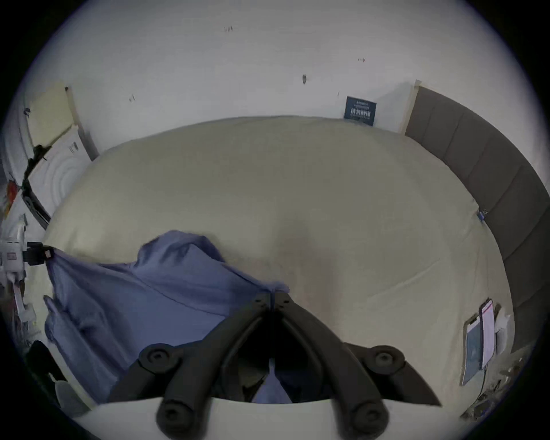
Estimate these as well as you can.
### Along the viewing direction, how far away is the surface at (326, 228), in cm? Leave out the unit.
25

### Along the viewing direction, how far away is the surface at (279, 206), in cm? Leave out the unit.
28

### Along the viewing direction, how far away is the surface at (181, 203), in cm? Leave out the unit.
29

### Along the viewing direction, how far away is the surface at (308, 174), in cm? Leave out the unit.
34

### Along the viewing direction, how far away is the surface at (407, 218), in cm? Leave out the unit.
26

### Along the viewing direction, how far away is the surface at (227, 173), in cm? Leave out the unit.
35

